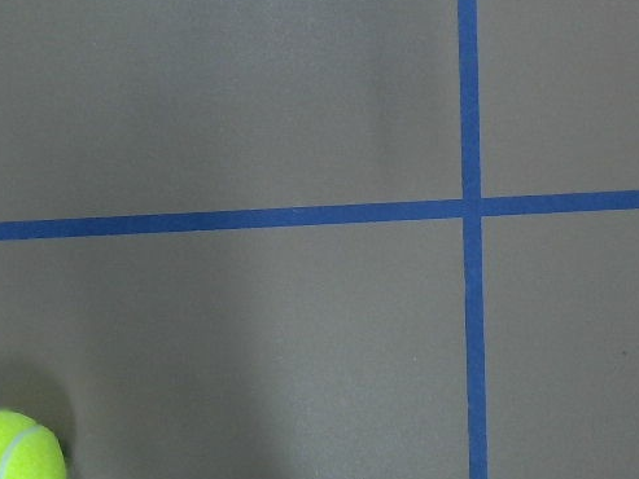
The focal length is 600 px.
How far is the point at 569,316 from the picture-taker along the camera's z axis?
0.335m

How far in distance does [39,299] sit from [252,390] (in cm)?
12.8

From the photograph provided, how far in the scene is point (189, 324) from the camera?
0.329 m

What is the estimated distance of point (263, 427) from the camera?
33.4 cm

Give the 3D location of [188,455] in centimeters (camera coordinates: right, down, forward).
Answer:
(-7.4, 12.2, 33.3)

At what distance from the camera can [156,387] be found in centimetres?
33.0

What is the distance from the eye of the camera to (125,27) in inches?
12.48

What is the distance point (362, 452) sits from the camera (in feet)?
1.105

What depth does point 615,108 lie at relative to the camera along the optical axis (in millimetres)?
328

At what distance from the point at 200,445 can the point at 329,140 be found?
0.609 feet

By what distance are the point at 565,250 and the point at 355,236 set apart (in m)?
0.115

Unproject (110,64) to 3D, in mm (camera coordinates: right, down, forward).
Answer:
(-112, -94, 318)

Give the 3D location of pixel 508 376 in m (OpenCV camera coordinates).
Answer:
(0.105, 0.076, 0.336)

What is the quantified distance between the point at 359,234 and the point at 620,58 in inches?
6.58

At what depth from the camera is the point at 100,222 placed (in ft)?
1.061

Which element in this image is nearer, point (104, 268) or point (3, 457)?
point (3, 457)

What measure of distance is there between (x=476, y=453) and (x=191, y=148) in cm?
23.3

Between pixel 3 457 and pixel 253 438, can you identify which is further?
pixel 253 438

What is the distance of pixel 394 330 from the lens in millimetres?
333

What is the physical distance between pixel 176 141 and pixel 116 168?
1.44 inches
